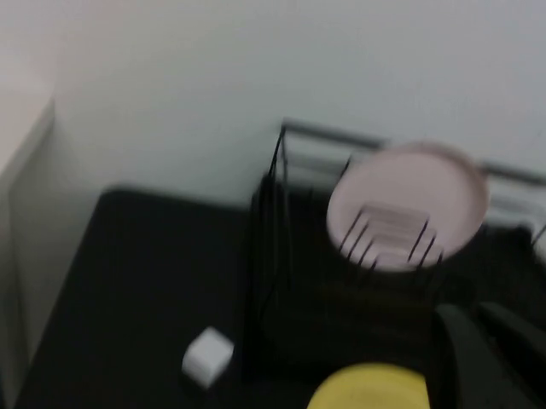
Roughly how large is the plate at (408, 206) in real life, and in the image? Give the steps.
Physical span: about 19.2 cm
Opposite edges: (327, 229), (486, 186)
Span in the image = sqrt((486 - 327)^2 + (229 - 186)^2) = 165 px
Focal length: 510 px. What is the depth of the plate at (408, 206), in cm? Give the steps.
Depth = focal length * physical span / span in the image = 510 * 19.2 / 165 = 59.3 cm
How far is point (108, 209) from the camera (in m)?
0.67
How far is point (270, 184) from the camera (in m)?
0.71
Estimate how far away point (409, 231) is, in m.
0.65
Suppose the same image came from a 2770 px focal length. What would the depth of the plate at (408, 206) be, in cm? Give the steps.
Depth = focal length * physical span / span in the image = 2770 * 19.2 / 165 = 322.3 cm
